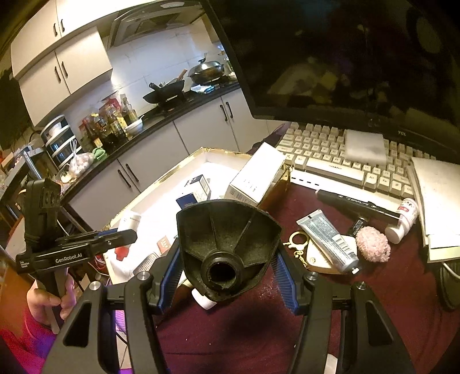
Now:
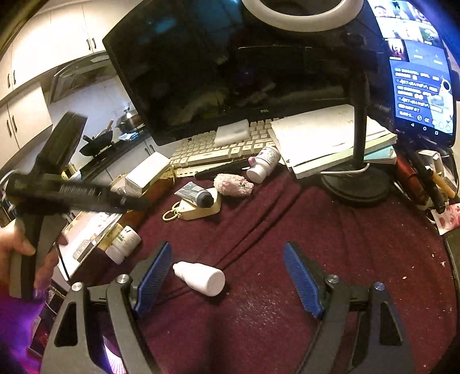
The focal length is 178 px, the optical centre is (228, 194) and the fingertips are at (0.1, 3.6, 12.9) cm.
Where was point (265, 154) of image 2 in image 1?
[410, 214]
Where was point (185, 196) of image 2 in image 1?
[319, 242]
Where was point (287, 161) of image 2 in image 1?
[427, 235]
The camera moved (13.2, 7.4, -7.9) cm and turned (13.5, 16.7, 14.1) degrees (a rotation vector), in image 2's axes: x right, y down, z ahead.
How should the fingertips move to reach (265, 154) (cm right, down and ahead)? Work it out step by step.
Match in image 1: (410, 214)
Lens distortion: too large to triangulate
Depth by eye ≈ 27.1 cm
Right of the camera ≈ 5.9 cm
Down from the camera ≈ -6.3 cm
Offset = (right, down, depth) - fingertips = (5.9, -6.3, 27.1) - (0.1, 3.6, 12.9) = (5.8, -9.9, 14.2) cm
Would the fingertips close on that exact spot? no
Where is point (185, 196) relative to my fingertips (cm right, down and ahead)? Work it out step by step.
Match in image 1: (319, 242)
Lens distortion: too large to triangulate
Depth by eye ≈ 26.3 cm
Right of the camera = (x - centre x) * depth / focal length = (185 - 228) * 26.3 / 178 = -6.4 cm
Down from the camera = (y - centre y) * depth / focal length = (196 - 194) * 26.3 / 178 = 0.3 cm
Offset = (right, down, depth) - fingertips = (-6.4, 0.3, 26.3) - (0.1, 3.6, 12.9) = (-6.5, -3.3, 13.4) cm
Would the fingertips close on that exact spot? no
